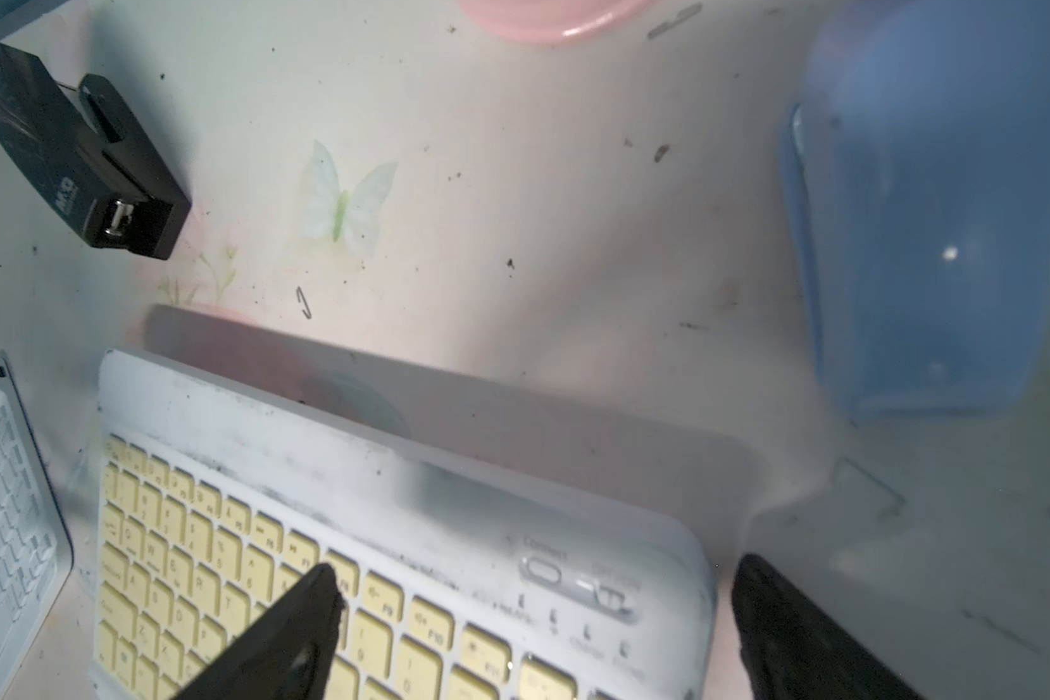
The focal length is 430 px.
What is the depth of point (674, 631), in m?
0.087
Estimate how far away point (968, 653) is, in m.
0.081
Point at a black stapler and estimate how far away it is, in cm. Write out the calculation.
Location: (83, 152)
Endpoints: (32, 185), (132, 113)
Span in pixels = √((132 − 32)² + (185 − 113)²) = 123 px
Actual span ≈ 5.2 cm
Depth = focal length × actual span / span in pixels = 430 × 5.2 / 123 = 18.2 cm
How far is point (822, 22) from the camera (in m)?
0.091
